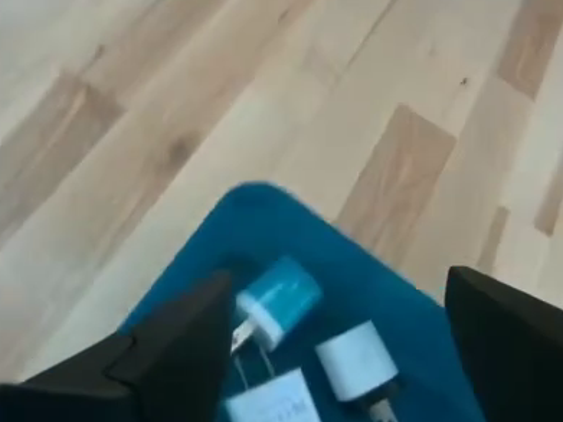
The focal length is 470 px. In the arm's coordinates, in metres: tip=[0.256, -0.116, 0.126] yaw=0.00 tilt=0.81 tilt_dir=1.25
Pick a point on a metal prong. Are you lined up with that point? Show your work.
Metal prong: pixel (382, 416)
Going straight down, the gripper lands at: (241, 352)
Error right in the picture ≈ 0.071 m
Error up in the picture ≈ -0.029 m
Picture right, in the arm's axes = (cos(yaw), sin(yaw)) = (cos(0.00), sin(0.00)) = (1.000, 0.000)
Picture up, in the arm's axes = (-sin(yaw), cos(yaw)) = (0.000, 1.000)
Move = error right × picture right + error up × picture up = 0.071 × (1.000, 0.000) + (-0.029) × (0.000, 1.000) = (0.071, -0.029) m
New position = tip + move = (0.256, -0.116) + (0.071, -0.029) = (0.327, -0.145) m
Length of the move = √(0.071² + (-0.029)²) = 0.077 m
Lined up (within 0.02 m)? 0.077 ≥ 0.02, so no
